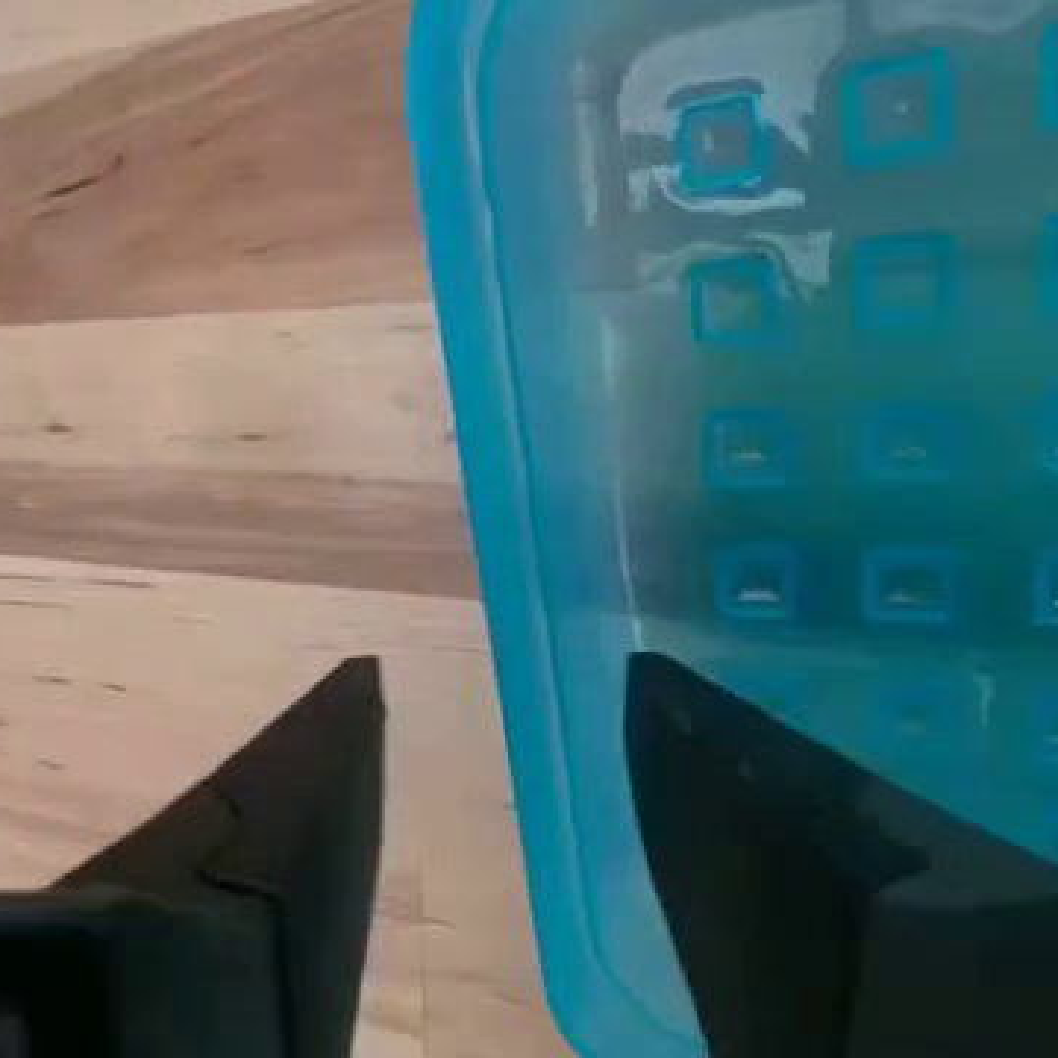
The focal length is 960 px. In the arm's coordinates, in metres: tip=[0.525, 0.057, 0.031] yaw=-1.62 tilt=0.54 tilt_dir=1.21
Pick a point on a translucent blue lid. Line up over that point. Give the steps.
Translucent blue lid: at (938, 442)
Where the gripper would land: (604, 631)
Gap right in the image ≈ 0.039 m
Gap up in the image ≈ 0.028 m
Image right, in the arm's axes = (cos(yaw), sin(yaw)) = (cos(-1.62), sin(-1.62)) = (-0.049, -0.999)
Image up, in the arm's axes = (-sin(yaw), cos(yaw)) = (0.999, -0.049)
Move = gap right × image right + gap up × image up = 0.039 × (-0.049, -0.999) + 0.028 × (0.999, -0.049) = (0.026, -0.040) m
New position = tip + move = (0.525, 0.057) + (0.026, -0.040) = (0.551, 0.017) m
Length of the move = √(0.026² + (-0.040)²) = 0.048 m
Lined up already (within 0.02 m)? 0.048 ≥ 0.02, so no
